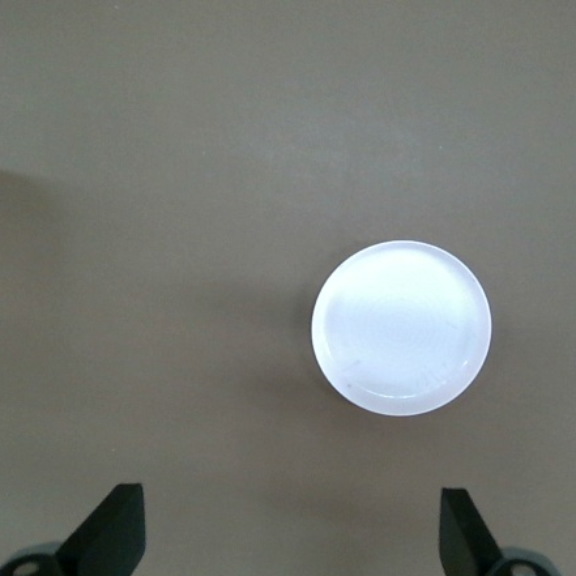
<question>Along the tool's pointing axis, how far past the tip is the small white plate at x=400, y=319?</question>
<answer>Approx. 37.7 cm.</answer>
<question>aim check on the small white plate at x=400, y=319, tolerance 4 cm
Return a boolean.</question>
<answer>false</answer>
